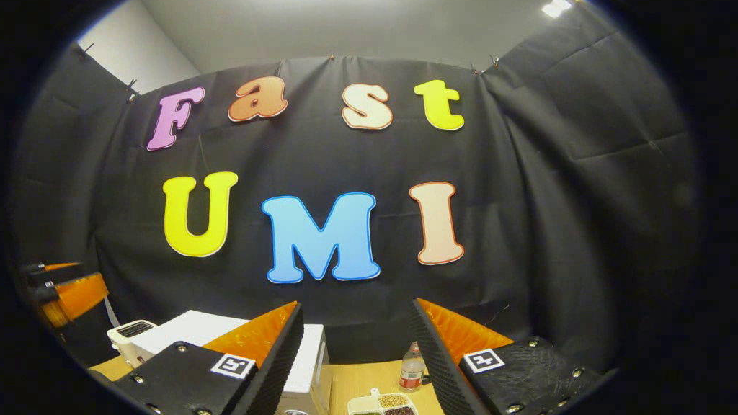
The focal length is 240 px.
Q1. Which is the far one, the spot at pixel (211, 55) or the spot at pixel (484, 225)? Reply in plain English.
A1. Probably the spot at pixel (211, 55).

Q2. Depth estimate for the spot at pixel (535, 280), please. A rough figure will do. Reply in plain English.
A2. That's 627 millimetres.

Q3. Is the spot at pixel (499, 284) less than 320 millimetres away from where the picture was taken?
A3. no

